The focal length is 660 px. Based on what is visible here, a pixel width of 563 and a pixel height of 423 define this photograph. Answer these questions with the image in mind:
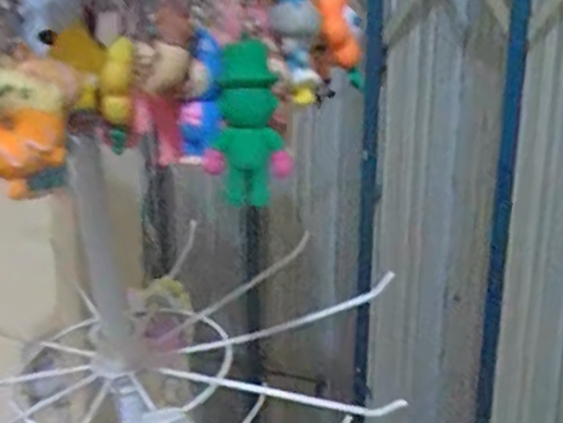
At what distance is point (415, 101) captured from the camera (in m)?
0.807

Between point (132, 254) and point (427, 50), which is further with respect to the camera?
point (132, 254)

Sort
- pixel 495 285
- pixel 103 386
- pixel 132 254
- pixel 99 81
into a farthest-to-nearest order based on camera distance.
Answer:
pixel 132 254 → pixel 495 285 → pixel 103 386 → pixel 99 81

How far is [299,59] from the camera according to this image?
0.918 feet

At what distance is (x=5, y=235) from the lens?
0.688 meters

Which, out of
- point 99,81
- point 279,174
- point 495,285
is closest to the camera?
point 99,81

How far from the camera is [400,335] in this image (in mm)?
888

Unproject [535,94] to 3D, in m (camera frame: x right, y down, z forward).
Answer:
(0.283, -0.130, 0.730)

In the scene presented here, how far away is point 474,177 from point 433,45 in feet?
0.605

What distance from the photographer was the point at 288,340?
913 mm

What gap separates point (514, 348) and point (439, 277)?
5.04 inches

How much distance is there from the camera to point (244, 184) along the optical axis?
0.261m

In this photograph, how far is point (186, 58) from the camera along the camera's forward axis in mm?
254

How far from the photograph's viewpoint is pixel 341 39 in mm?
310

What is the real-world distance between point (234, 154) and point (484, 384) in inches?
24.54

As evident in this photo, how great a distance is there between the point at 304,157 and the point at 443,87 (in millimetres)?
200

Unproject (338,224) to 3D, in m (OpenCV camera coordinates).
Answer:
(0.081, 0.018, 0.937)

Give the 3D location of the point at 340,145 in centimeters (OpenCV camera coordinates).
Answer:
(8.1, -9.0, 90.2)

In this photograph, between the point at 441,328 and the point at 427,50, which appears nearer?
the point at 427,50

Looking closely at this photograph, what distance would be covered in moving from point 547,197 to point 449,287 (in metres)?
0.181

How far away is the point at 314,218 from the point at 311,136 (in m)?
0.117

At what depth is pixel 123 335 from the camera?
0.436 meters

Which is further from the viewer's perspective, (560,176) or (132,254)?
(132,254)
